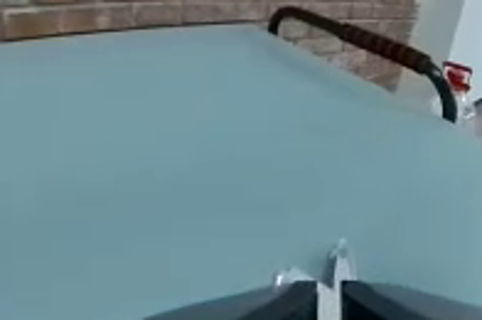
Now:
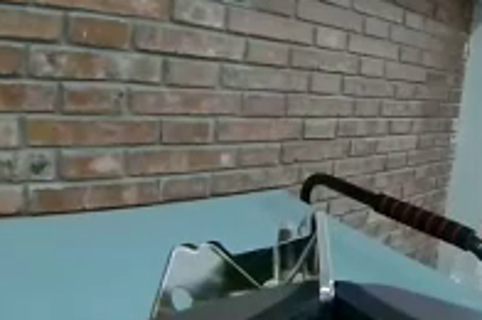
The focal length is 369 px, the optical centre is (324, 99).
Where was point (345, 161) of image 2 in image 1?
[312, 3]
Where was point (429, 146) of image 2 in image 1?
[393, 2]
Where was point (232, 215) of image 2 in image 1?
[203, 40]
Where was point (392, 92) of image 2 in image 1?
out of view
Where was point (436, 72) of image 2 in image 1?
out of view
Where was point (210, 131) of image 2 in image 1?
out of view
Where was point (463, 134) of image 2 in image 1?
out of view
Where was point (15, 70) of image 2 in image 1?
out of view
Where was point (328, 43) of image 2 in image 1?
out of view
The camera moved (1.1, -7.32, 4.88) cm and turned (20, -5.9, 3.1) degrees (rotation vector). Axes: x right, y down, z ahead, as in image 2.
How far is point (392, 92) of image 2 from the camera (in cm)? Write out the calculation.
Same point in image 1: out of view, so can't triangulate
Depth by eye ≈ 111.8 cm
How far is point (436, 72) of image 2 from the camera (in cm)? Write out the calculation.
Same point in image 1: out of view, so can't triangulate
Depth by eye ≈ 127.9 cm
